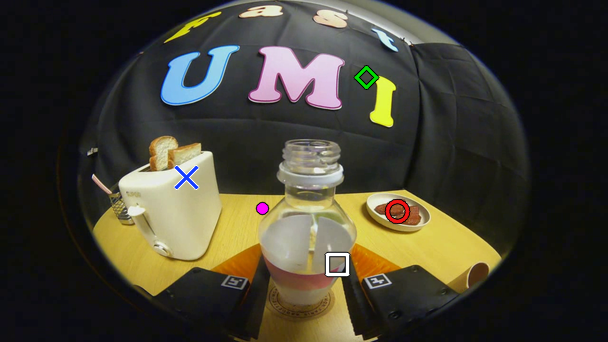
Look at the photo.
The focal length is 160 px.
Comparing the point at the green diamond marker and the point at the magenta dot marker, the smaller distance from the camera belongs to the point at the magenta dot marker.
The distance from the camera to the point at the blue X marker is 6.7 inches.
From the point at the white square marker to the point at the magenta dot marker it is 12.9 inches.
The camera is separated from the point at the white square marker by 3.2 inches.
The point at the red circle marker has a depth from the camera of 14.3 inches.
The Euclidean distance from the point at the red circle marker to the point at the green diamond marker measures 25.9 inches.
